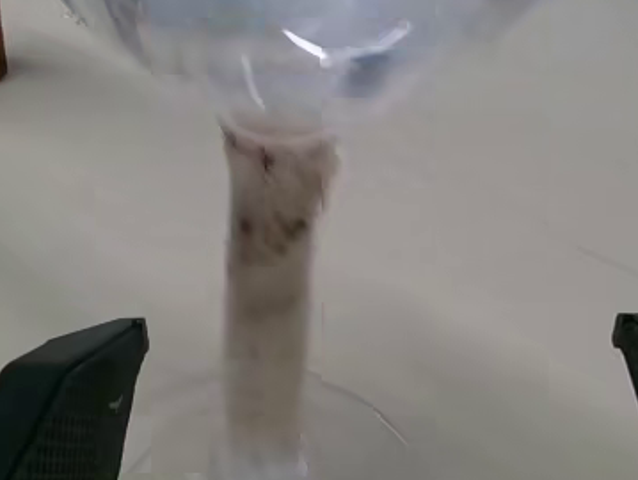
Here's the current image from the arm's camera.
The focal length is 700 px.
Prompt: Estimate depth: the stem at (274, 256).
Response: 4.0 in

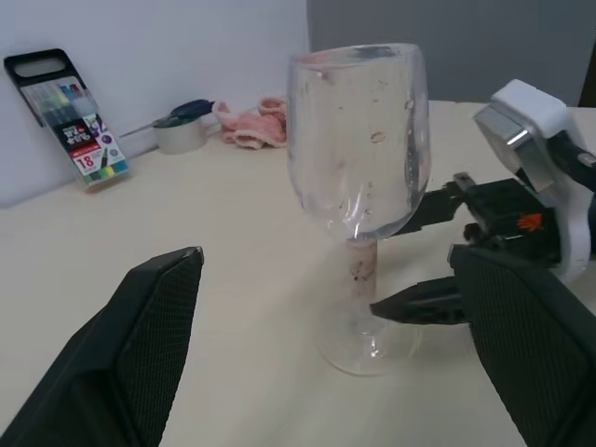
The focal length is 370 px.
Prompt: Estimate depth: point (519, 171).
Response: 7.0 in

